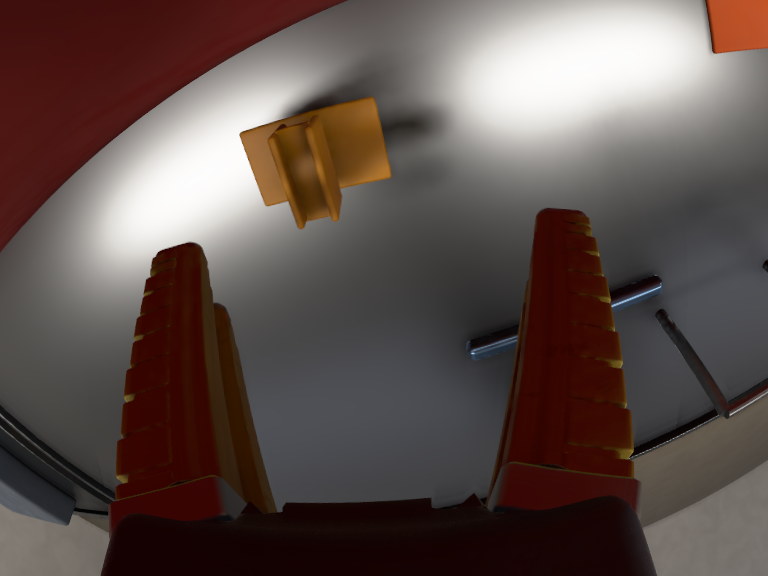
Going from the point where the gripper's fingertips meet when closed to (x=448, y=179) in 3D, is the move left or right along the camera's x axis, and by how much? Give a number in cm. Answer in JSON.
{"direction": "right", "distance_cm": 4.4}

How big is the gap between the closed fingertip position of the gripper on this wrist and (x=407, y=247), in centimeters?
11.0

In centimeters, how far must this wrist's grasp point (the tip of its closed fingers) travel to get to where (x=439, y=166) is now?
10.5

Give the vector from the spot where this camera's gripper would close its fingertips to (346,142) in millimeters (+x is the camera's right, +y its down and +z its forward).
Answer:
(-16, -74, 58)

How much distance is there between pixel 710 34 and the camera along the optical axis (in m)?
0.152

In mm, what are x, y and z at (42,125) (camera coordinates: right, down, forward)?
(-80, -38, 60)

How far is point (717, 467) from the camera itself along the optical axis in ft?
10.478

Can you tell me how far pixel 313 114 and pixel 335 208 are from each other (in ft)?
0.193

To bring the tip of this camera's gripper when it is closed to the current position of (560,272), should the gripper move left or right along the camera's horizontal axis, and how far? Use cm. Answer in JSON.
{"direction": "right", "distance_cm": 5.4}

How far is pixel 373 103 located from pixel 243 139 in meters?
0.076

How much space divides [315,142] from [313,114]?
4.3cm

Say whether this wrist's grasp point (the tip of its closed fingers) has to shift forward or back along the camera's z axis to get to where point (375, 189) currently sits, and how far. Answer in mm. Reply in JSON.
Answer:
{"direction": "forward", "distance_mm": 81}

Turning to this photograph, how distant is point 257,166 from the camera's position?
21.1cm

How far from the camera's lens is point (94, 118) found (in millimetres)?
97

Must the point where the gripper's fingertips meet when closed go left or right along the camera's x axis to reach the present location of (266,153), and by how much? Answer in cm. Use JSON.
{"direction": "left", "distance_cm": 6.2}

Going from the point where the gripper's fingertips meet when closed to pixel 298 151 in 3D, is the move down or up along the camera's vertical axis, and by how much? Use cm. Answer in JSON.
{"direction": "up", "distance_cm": 5.8}

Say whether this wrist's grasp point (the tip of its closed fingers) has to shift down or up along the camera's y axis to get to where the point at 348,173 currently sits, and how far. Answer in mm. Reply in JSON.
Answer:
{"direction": "up", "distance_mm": 59}

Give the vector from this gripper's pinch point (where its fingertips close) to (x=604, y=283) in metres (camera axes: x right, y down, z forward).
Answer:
(0.064, 0.006, -0.055)

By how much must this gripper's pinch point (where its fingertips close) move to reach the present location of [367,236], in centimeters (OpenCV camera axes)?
(-0.5, -2.6, 10.1)

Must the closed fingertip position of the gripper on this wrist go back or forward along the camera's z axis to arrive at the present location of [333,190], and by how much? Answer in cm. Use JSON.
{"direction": "forward", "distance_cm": 3.9}
